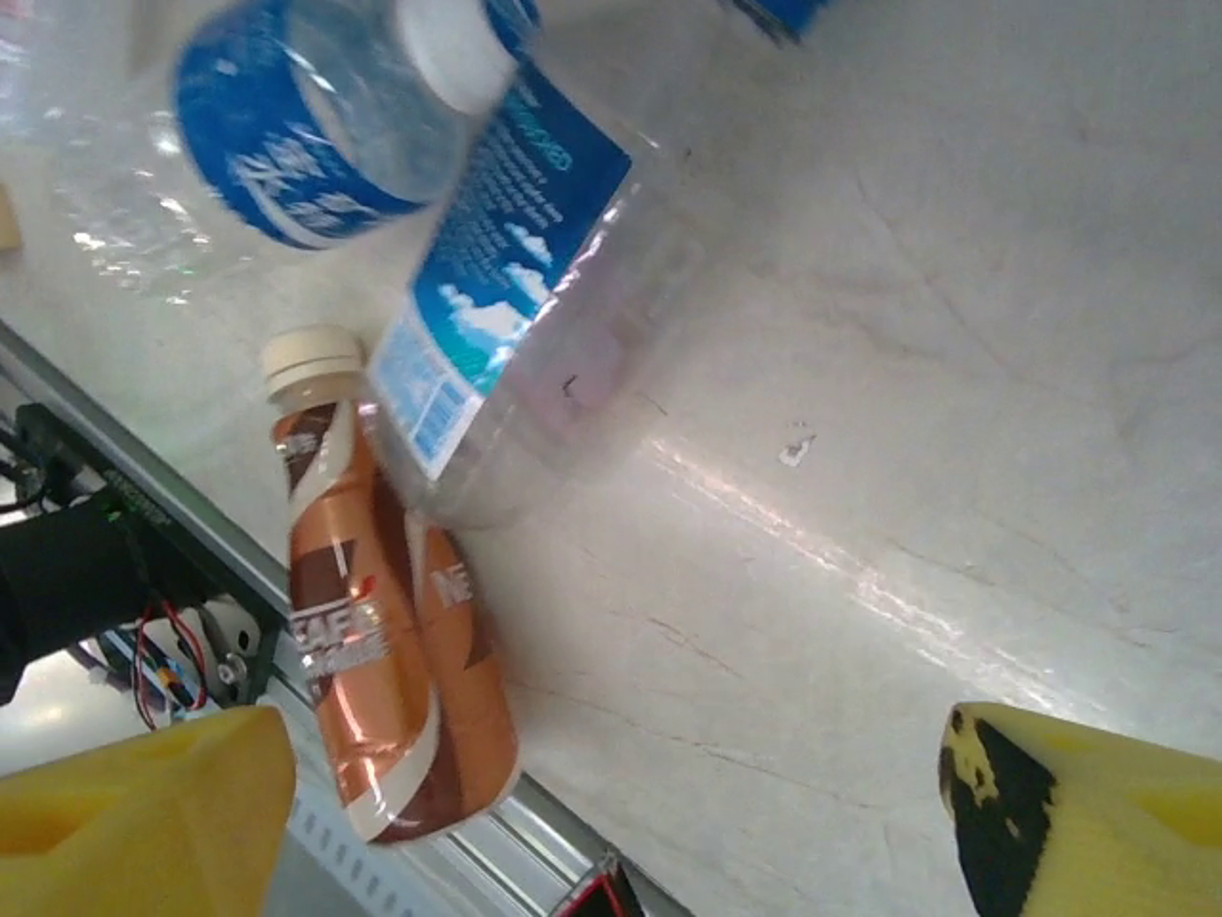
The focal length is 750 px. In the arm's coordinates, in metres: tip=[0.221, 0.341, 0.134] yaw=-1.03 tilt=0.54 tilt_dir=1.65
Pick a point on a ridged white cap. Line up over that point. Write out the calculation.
Ridged white cap: pixel (312, 352)
Going straight down, the gripper lands at: (830, 499)
Offset right in the image ≈ -0.167 m
Offset up in the image ≈ 0.036 m
Image right, in the arm's axes = (cos(yaw), sin(yaw)) = (cos(-1.03), sin(-1.03)) = (0.515, -0.857)
Image up, in the arm's axes = (-sin(yaw), cos(yaw)) = (0.857, 0.515)
Move = offset right * image right + offset up * image up = -0.167 * (0.515, -0.857) + 0.036 * (0.857, 0.515) = (-0.055, 0.162) m
Goal = tip + move = (0.221, 0.341) + (-0.055, 0.162) = (0.166, 0.503) m
Length of the move = sqrt((-0.055)^2 + 0.162^2) = 0.171 m
Already lined up (within 0.02 m)? 0.171 >= 0.02, so no
